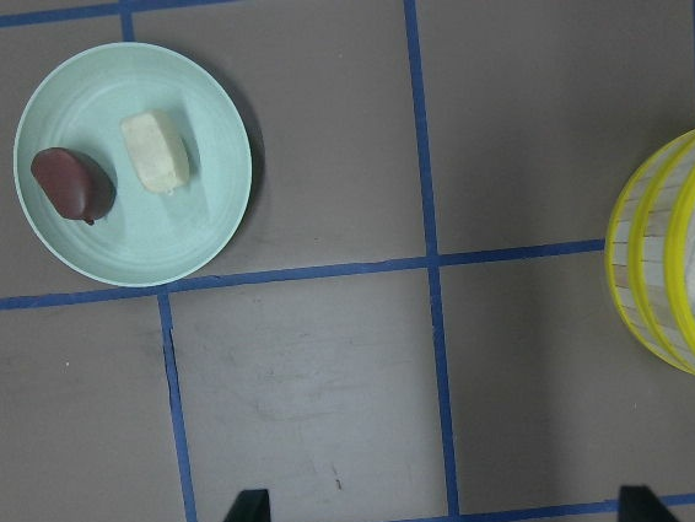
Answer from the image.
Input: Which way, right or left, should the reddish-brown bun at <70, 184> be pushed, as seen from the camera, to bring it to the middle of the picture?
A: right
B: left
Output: A: right
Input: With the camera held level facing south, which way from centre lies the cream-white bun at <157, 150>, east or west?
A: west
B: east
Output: B: east
